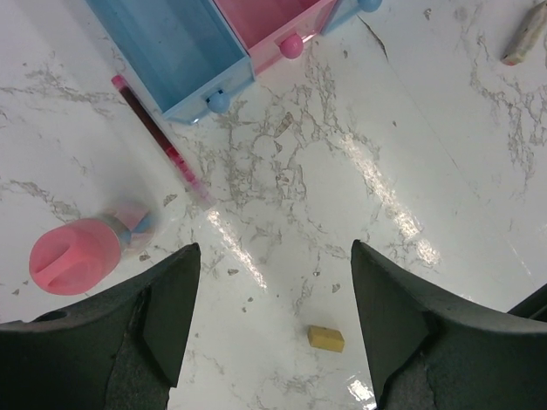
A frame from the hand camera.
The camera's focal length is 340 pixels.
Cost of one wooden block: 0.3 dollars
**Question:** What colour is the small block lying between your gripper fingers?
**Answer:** Yellowish brown

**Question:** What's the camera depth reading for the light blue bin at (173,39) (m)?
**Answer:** 0.300 m

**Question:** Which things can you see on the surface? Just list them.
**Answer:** Drawers, a pen-like stick, a rounded object with a clear end, a small block, a brownish piece

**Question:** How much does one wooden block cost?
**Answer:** One wooden block costs 0.3 dollars.

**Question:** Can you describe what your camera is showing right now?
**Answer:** I see a white marbled surface from above with blue and pink drawers, a pink pen-like stick, a pink rounded object and a small yellowish block, with my two dark gripper fingers at the bottom.

